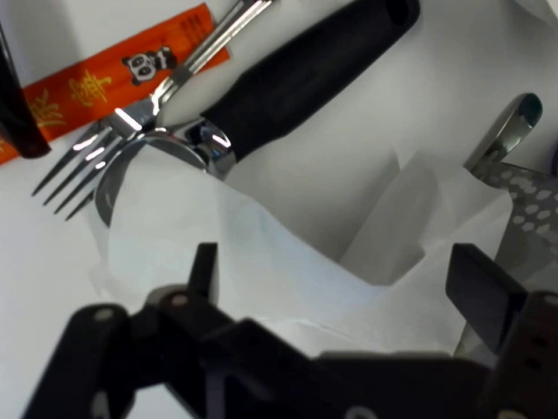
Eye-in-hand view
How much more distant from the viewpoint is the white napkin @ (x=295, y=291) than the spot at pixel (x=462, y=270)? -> 35 mm more distance.
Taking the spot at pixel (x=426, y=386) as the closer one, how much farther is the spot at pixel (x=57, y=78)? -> The gap is 102 mm.
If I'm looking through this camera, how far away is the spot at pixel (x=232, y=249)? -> Roughly 190 mm from the viewpoint.
